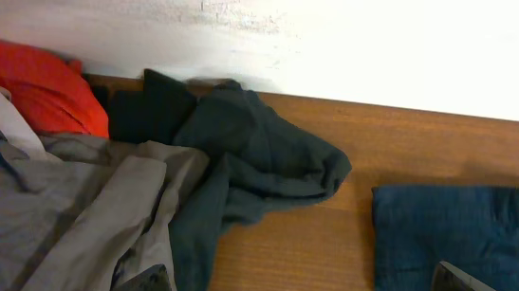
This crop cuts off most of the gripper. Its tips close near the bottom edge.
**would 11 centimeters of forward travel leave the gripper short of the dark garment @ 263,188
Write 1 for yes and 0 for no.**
1

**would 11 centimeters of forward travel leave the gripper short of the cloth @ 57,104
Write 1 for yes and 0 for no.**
1

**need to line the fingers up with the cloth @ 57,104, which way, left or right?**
left

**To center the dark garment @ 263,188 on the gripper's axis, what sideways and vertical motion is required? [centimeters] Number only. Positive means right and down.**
(-4.2, 8.5)

